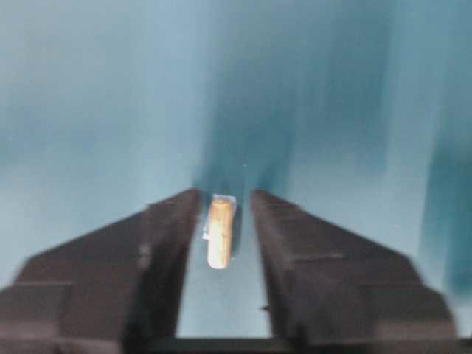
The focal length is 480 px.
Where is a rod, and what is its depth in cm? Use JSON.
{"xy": [219, 229], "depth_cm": 17.8}
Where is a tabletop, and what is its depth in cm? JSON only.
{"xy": [88, 110], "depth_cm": 17.6}
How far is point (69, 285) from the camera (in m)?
0.083
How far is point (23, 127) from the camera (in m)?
0.179
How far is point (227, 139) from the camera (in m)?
0.176
